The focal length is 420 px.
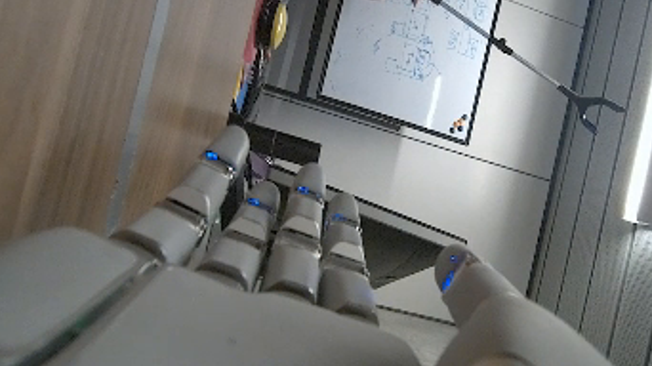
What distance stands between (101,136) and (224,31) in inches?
8.62

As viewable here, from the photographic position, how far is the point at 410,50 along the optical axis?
2046 mm

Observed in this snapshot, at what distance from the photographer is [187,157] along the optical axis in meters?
0.39

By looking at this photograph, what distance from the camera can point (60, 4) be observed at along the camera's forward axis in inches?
6.91

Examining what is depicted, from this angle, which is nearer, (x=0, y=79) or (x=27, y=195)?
(x=0, y=79)

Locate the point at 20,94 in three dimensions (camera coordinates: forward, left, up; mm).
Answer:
(166, 108, 29)

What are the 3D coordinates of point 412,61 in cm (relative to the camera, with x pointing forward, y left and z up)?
(204.7, -43.6, 54.7)

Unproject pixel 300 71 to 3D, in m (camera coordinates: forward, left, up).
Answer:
(2.034, 0.108, 0.485)

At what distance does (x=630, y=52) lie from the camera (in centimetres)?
195.3

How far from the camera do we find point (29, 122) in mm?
174

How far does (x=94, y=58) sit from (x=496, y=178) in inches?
93.90

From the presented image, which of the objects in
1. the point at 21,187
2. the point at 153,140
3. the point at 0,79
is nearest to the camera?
the point at 0,79

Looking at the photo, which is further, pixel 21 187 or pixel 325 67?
pixel 325 67

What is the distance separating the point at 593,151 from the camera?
2.05 metres

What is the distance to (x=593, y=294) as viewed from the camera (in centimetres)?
183.3

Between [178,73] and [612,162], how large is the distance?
2.17 meters

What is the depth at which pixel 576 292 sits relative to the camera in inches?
76.32

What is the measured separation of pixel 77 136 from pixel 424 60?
6.602ft

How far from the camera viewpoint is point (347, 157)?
2.24 m

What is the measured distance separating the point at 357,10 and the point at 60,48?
2.00m

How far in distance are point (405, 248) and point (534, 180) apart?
1.91 meters

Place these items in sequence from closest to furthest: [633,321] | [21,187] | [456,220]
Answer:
[21,187] → [633,321] → [456,220]

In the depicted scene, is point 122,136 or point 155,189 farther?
point 155,189
